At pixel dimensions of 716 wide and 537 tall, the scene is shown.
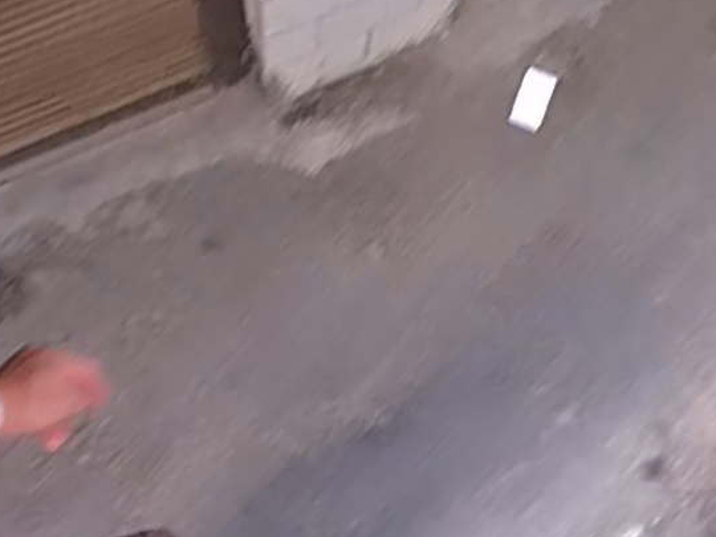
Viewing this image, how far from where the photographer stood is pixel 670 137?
173.1 centimetres

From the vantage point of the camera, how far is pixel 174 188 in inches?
64.13

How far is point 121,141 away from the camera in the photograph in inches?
64.82

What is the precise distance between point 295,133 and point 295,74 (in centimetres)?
11.3

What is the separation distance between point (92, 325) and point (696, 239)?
1122mm

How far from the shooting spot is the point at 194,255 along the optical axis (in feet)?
5.273

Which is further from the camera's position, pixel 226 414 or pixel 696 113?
pixel 696 113

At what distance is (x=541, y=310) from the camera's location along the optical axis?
5.307 feet

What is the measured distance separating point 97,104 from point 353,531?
2.849 ft

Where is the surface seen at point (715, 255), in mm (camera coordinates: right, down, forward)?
(667, -25, 1678)

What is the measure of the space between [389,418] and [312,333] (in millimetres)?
200

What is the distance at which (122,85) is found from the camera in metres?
1.545

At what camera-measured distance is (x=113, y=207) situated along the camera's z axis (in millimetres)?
1618

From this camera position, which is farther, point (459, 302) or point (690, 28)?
point (690, 28)

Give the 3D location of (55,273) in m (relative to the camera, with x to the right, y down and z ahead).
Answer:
(-0.546, 0.010, 1.582)

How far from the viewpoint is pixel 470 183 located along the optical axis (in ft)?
5.450

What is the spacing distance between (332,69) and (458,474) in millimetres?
772

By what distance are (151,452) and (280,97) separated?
684 millimetres

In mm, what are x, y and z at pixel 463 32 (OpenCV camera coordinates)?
(207, -465, 1751)

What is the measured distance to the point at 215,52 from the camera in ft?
5.102

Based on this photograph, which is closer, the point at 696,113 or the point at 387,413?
the point at 387,413
